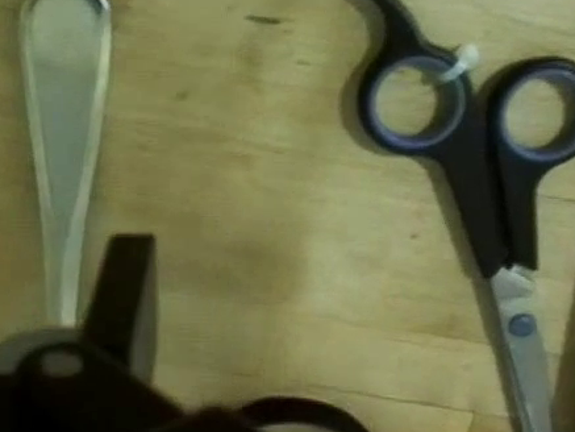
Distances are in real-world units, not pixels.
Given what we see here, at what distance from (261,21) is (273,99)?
2.1 centimetres

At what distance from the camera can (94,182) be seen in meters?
0.254

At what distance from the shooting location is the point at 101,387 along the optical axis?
0.110 meters

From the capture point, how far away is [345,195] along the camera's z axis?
0.259 m

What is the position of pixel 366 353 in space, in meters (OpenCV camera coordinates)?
(0.022, 0.039, 0.279)

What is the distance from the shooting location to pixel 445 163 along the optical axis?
25.1 centimetres

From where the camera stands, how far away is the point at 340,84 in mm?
247

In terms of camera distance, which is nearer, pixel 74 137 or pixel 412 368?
pixel 74 137

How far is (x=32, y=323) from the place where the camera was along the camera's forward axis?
0.270 m

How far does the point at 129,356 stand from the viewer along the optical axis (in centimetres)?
12.5

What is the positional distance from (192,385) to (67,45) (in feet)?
0.344

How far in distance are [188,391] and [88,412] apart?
7.01 inches

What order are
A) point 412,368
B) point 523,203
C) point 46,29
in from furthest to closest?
1. point 412,368
2. point 523,203
3. point 46,29

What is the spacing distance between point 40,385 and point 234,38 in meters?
0.146

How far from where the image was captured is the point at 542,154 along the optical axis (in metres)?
0.252

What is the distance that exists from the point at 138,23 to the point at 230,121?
0.035m

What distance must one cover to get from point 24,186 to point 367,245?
0.094 m

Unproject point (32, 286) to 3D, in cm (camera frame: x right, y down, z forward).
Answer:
(-7.1, 2.0, 26.5)

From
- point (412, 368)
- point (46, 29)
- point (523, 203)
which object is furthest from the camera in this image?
point (412, 368)

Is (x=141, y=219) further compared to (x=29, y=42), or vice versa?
(x=141, y=219)

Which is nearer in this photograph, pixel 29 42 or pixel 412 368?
pixel 29 42

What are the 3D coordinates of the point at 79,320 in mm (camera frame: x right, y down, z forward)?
(-58, 29, 269)

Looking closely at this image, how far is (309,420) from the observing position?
0.915 feet
